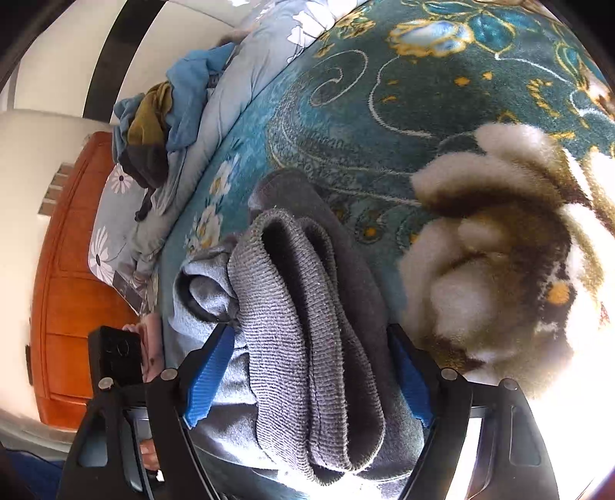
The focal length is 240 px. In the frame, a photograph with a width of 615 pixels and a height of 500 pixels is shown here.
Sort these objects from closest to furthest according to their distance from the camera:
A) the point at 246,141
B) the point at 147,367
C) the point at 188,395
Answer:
1. the point at 188,395
2. the point at 246,141
3. the point at 147,367

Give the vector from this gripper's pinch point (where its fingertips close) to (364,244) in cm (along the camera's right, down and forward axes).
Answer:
(3.1, -4.8, 0.0)

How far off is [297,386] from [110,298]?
117.5cm

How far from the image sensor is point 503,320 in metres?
0.070

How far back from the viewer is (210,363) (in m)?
0.083

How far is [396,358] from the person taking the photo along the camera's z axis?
91mm

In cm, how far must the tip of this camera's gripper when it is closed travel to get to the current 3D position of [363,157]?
11.2

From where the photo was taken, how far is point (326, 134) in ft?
0.550

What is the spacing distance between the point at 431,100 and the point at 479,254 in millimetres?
97

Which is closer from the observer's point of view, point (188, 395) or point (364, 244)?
point (188, 395)

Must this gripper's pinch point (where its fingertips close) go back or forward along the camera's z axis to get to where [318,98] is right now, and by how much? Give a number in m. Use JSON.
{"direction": "forward", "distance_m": 0.054}

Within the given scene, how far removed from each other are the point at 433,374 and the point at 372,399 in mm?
25

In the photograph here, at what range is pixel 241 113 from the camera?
12.25 inches

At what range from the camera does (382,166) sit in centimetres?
12.7

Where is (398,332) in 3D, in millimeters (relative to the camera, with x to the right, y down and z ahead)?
(40, 30, 96)

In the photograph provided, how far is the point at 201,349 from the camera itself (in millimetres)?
87

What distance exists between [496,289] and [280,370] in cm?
9.6

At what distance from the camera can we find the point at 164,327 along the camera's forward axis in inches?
18.87

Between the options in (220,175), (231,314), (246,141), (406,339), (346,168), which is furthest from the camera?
(220,175)

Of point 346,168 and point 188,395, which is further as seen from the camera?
point 346,168

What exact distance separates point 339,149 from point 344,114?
0.112ft

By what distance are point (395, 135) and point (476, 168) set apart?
0.183 feet

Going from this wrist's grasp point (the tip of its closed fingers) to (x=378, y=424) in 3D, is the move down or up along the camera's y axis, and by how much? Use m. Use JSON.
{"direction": "down", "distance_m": 0.026}

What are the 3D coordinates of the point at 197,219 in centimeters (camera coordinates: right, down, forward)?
(-19.0, -8.0, 37.6)

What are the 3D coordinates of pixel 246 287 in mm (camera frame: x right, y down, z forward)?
(-26, 10, 101)

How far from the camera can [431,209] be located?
0.337 feet

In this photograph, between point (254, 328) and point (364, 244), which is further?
point (364, 244)
